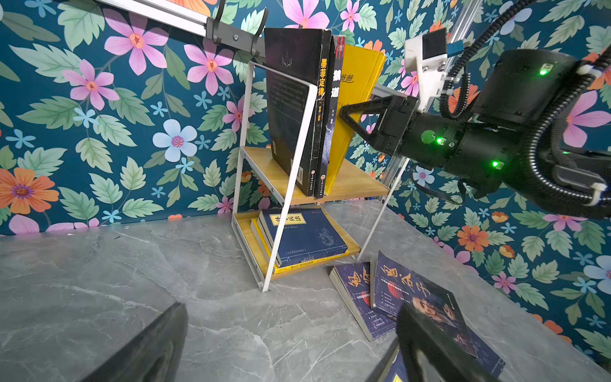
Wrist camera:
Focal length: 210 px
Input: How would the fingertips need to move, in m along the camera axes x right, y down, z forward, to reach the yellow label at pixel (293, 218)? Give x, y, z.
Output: (0.002, 0.006, 0.425)
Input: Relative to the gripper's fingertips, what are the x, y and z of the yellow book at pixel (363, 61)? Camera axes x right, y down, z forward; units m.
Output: (0.098, -0.220, 0.199)
